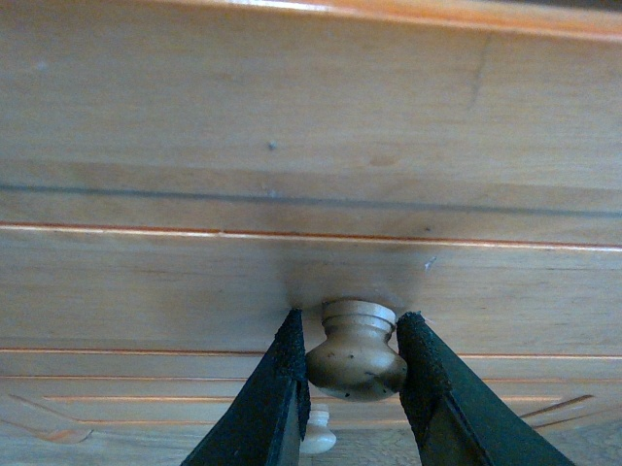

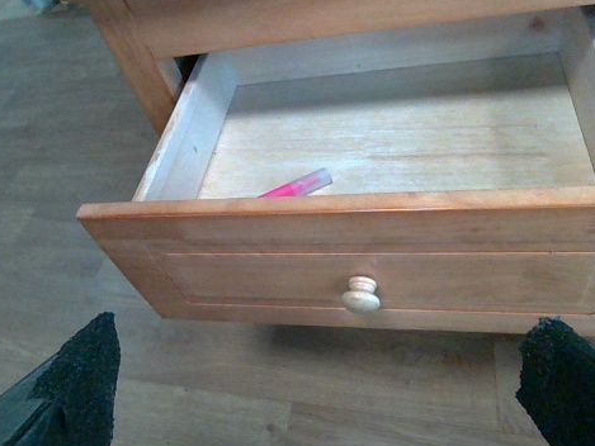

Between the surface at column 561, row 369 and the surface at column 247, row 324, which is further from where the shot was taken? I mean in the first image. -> The surface at column 561, row 369
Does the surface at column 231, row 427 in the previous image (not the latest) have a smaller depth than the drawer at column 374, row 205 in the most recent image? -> Yes
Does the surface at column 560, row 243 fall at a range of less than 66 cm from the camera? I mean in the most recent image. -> Yes
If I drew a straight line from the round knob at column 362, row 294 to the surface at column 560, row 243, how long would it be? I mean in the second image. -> 11.3 cm
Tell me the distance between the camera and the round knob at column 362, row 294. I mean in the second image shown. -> 31.5 cm
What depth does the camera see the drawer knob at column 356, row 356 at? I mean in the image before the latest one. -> 8.1 cm
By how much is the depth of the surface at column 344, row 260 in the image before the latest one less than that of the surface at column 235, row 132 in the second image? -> 43.2 cm
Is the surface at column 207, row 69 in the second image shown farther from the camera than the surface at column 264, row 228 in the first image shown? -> Yes
